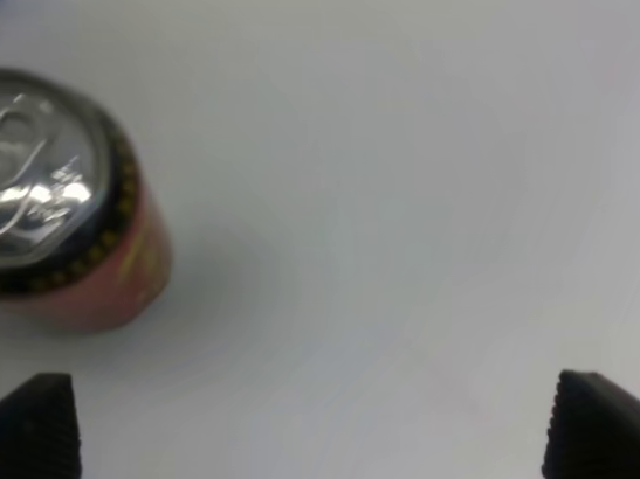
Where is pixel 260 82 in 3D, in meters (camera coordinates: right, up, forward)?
(-0.026, 0.068, 0.307)

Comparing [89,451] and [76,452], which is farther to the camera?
[89,451]

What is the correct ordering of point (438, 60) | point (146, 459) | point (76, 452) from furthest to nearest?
1. point (438, 60)
2. point (146, 459)
3. point (76, 452)

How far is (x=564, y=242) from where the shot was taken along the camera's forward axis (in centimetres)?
29.3

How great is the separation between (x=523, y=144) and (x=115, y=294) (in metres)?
0.187

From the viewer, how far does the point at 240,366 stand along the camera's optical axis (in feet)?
0.855

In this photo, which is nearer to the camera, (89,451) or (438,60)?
(89,451)

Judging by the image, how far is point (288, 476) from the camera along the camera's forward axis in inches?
9.75

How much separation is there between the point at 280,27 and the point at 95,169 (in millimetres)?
165

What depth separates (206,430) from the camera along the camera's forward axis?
0.251 metres

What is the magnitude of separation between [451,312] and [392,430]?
52 mm

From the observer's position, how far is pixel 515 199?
0.978ft

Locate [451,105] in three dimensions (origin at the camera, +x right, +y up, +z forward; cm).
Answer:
(5.7, 5.8, 31.2)

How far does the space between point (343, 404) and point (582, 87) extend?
0.180 m

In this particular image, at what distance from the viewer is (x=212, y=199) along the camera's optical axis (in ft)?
0.936

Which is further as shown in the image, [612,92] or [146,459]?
[612,92]

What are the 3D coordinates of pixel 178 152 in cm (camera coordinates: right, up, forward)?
(-5.9, 3.6, 29.2)

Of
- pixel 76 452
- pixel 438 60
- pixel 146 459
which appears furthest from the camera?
pixel 438 60

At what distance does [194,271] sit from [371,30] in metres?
0.138

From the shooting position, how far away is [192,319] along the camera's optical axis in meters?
0.266

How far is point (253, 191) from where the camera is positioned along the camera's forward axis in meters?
0.288

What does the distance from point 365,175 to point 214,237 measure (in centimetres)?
6.8

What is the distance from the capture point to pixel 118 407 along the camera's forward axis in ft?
0.823
